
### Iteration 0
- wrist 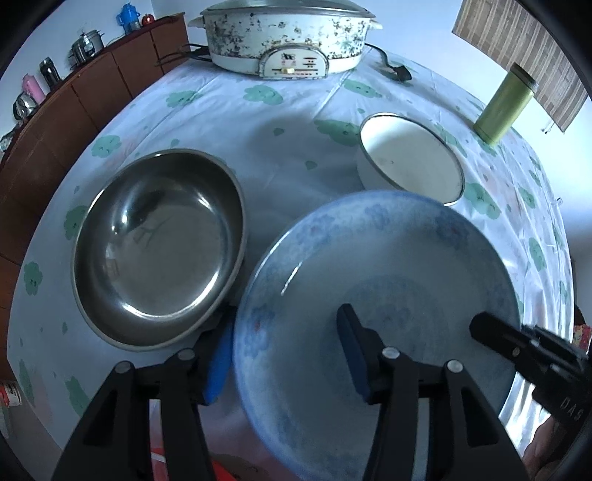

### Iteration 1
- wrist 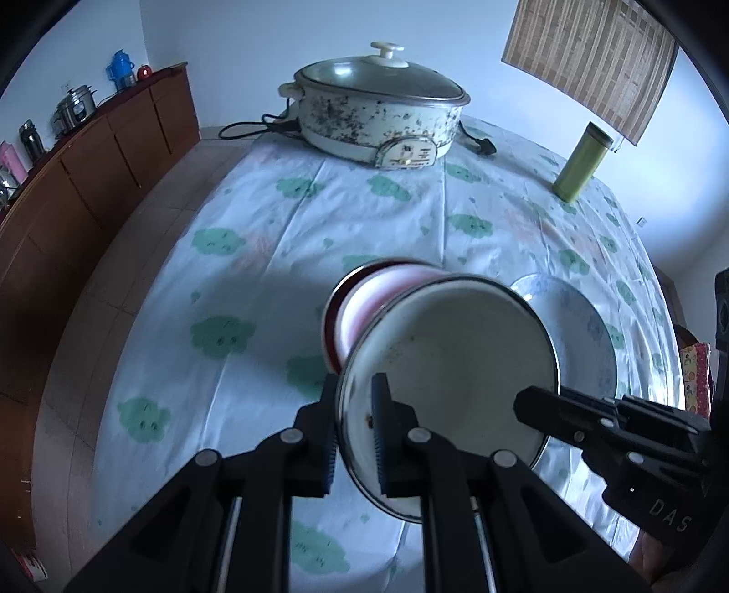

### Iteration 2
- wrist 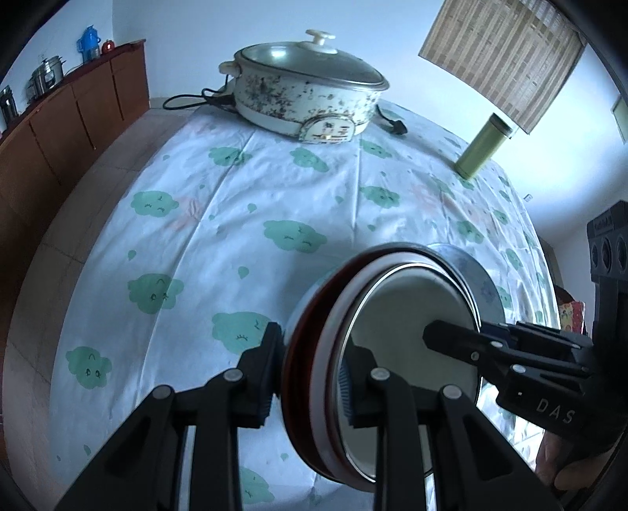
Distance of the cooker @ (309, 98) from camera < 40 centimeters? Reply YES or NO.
YES
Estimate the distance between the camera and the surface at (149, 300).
20 centimeters
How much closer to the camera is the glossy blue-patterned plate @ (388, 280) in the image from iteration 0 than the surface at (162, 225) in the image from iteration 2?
11 centimeters
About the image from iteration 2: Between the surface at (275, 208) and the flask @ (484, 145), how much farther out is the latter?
9 centimeters
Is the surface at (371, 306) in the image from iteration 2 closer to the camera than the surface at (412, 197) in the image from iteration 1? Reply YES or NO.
YES
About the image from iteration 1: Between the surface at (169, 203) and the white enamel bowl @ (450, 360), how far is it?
192 centimeters
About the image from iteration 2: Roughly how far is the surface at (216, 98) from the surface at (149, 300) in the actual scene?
37 centimeters
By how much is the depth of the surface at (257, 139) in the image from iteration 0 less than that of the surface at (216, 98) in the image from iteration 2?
13 centimeters
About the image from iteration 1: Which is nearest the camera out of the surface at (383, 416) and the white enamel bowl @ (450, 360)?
the surface at (383, 416)
